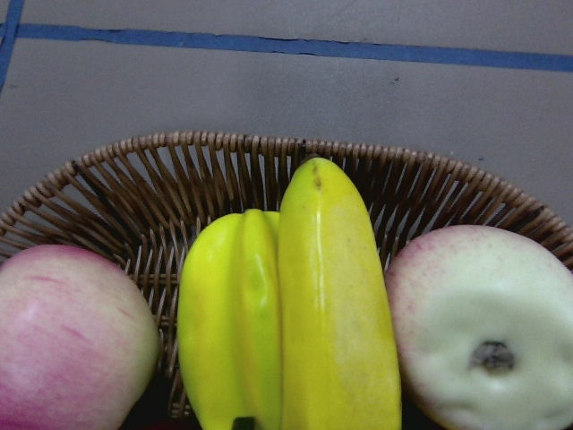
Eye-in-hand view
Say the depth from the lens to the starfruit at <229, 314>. 15.6 cm
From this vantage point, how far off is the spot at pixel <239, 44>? 24.9 cm
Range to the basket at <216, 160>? 19.7 cm
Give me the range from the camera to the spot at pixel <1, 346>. 13.8 cm
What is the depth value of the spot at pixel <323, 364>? 12.8 cm
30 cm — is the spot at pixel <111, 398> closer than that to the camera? Yes
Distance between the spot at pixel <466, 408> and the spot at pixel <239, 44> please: 21.9 cm
